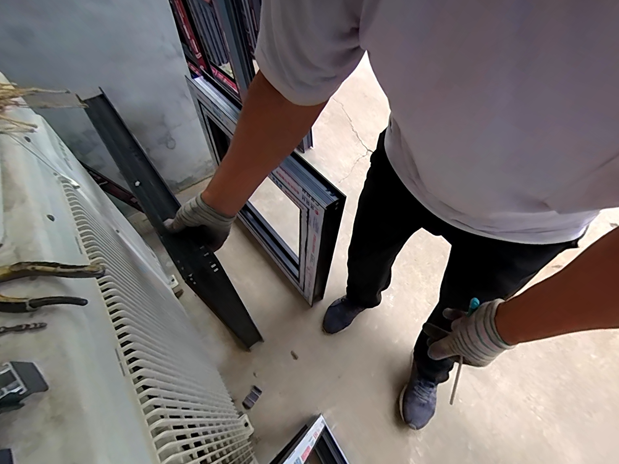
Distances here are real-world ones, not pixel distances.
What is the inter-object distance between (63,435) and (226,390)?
2.711 ft

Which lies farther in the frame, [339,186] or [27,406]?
[339,186]

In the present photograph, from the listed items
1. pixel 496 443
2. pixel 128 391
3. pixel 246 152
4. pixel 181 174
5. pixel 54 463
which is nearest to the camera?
pixel 54 463

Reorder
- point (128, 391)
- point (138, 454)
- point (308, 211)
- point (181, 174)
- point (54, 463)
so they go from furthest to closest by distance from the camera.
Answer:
point (181, 174)
point (308, 211)
point (128, 391)
point (138, 454)
point (54, 463)

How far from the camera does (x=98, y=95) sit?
30.93 inches

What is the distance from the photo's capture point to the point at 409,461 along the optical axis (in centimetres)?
87.7

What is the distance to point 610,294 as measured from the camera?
0.295 metres

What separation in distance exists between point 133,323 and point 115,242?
0.212 meters

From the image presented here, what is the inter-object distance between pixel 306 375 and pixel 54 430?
2.922ft

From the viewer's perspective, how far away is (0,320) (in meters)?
0.277

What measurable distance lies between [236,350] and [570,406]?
4.065 ft

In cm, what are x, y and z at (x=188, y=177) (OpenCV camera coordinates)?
(-64.1, -28.9, 145.2)

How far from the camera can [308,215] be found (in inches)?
27.73

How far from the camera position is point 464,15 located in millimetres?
178

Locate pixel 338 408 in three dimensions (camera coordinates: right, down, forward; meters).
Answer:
(0.101, 0.617, 0.960)

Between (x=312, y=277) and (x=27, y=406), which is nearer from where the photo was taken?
(x=27, y=406)

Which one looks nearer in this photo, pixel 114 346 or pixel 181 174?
pixel 114 346

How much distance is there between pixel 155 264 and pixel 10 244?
2.381ft

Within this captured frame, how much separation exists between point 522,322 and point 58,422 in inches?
20.55

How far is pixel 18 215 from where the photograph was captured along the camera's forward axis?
34.7 centimetres

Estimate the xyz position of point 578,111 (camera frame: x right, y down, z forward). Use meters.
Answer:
(0.179, -0.080, 0.184)

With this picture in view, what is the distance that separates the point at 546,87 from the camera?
0.185 meters

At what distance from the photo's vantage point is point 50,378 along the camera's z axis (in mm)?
253
